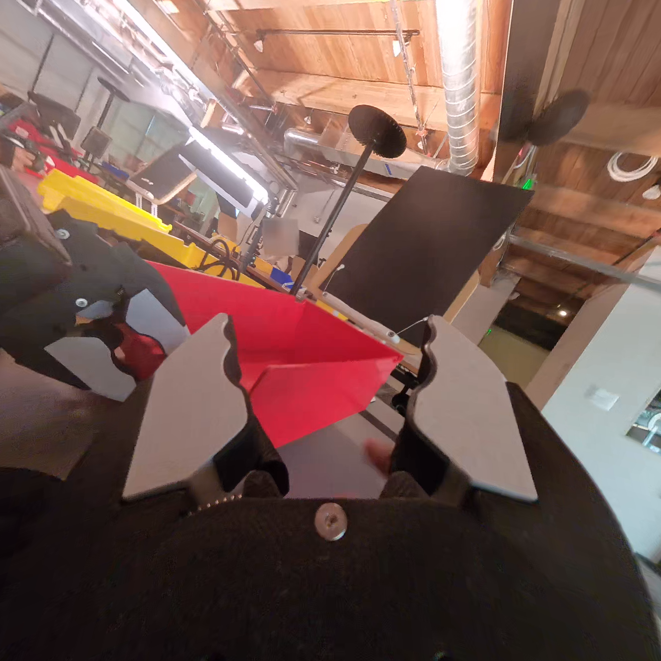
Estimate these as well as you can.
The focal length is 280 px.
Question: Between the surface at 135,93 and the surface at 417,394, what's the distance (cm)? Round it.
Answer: 740 cm

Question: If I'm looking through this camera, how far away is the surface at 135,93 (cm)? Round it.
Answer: 498 cm

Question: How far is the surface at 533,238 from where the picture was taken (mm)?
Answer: 4552 mm

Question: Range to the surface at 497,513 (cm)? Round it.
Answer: 5 cm

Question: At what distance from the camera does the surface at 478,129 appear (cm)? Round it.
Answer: 244 cm

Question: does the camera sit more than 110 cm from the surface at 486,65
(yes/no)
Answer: yes

